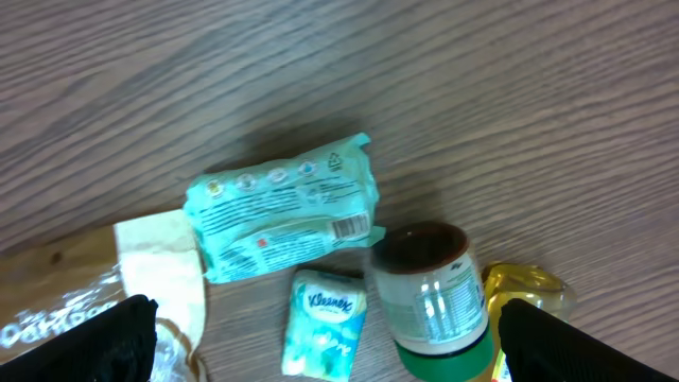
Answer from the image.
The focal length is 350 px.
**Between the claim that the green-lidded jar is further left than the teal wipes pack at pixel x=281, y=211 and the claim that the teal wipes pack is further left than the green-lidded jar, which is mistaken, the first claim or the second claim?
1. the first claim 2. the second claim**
1

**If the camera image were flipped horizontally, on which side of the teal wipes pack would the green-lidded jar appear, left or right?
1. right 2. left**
2

